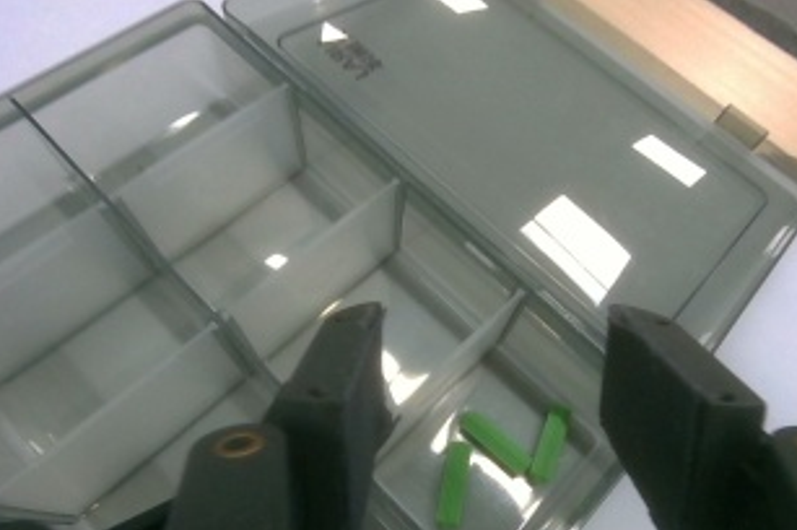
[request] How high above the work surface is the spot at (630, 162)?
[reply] 0 millimeters
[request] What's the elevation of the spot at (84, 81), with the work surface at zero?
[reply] 33 millimeters
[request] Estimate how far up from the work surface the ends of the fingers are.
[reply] 71 millimeters
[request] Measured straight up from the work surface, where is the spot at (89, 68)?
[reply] 34 millimeters
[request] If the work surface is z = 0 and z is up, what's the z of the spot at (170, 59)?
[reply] 24 millimeters
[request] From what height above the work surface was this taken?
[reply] 177 millimeters
